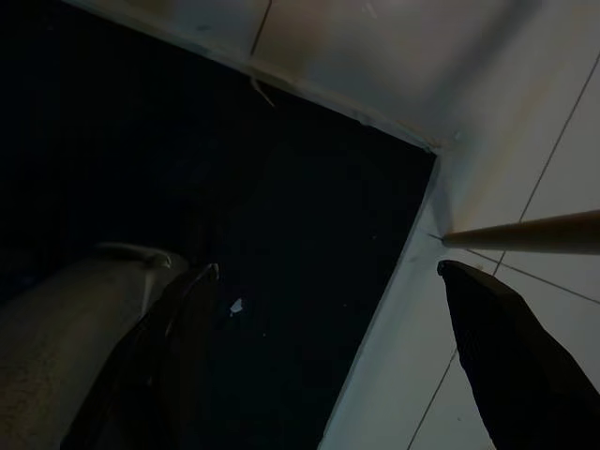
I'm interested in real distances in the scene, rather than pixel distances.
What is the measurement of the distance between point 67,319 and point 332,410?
2.084ft

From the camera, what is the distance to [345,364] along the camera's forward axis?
69.1cm

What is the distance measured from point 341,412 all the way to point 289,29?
0.67 metres

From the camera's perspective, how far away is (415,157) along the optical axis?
0.64 meters

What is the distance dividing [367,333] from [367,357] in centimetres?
4.9

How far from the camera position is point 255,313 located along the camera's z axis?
65.2cm

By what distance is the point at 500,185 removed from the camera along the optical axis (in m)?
0.66

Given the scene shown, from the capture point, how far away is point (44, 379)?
129 mm

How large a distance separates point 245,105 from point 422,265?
41.2 centimetres

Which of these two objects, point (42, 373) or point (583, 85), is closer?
point (42, 373)

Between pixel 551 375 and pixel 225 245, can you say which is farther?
pixel 225 245

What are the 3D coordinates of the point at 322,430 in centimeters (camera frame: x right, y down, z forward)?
(4.2, 38.7, 69.8)

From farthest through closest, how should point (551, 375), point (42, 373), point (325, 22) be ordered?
point (325, 22), point (42, 373), point (551, 375)

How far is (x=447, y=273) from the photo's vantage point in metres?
0.11

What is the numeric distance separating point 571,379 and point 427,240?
2.073 ft

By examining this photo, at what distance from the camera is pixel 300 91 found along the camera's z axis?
1.990ft

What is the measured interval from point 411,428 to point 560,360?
770 mm

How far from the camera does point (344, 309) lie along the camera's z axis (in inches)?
26.36

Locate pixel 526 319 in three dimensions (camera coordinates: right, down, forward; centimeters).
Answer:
(4.6, 2.0, 7.8)

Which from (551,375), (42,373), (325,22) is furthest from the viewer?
(325,22)

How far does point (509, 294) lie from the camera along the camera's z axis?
0.08 meters

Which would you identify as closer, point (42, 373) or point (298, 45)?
point (42, 373)

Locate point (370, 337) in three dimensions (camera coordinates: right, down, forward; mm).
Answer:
(128, 211, 690)
